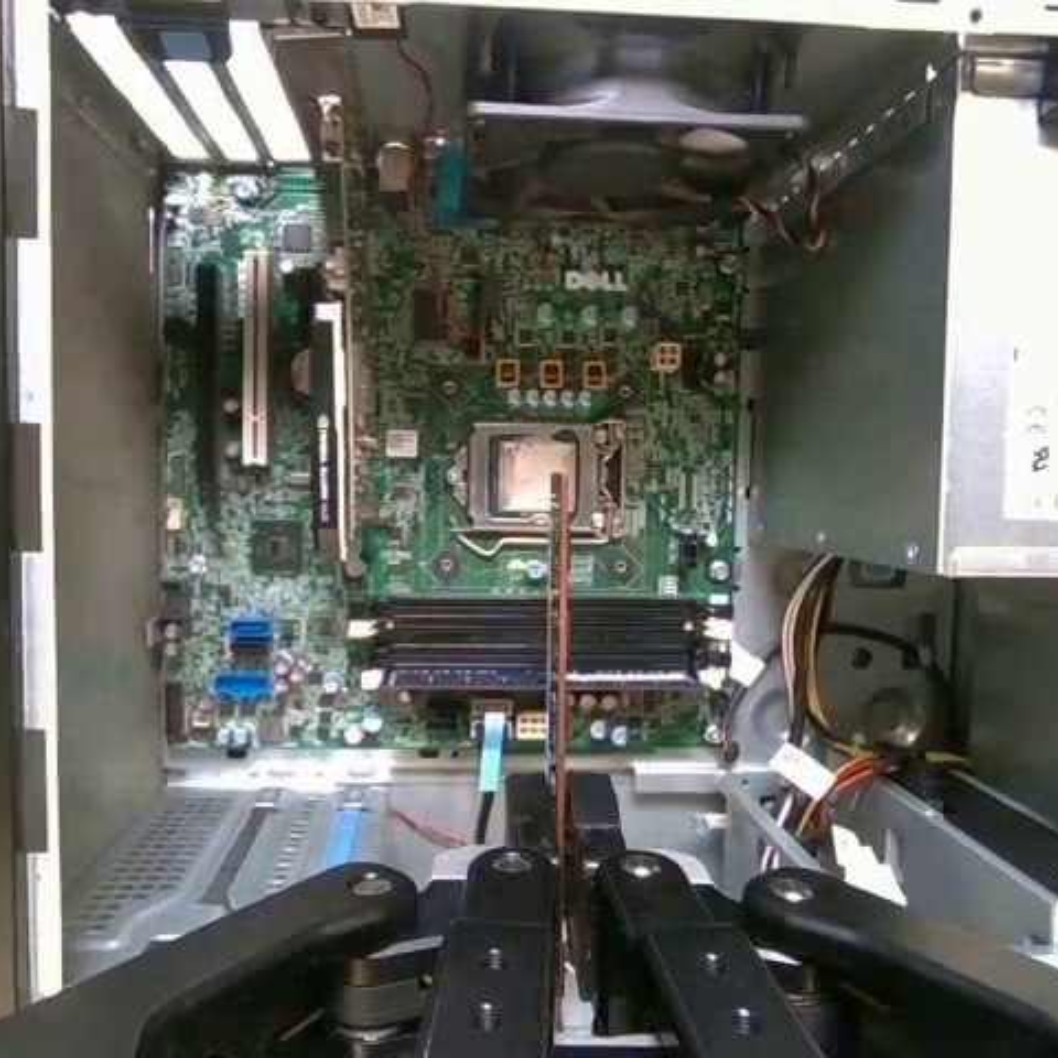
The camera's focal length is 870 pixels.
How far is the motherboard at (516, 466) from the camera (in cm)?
37.2
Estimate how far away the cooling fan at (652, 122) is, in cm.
23.0
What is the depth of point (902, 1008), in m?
0.095
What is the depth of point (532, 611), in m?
0.373
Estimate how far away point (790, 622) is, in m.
0.383
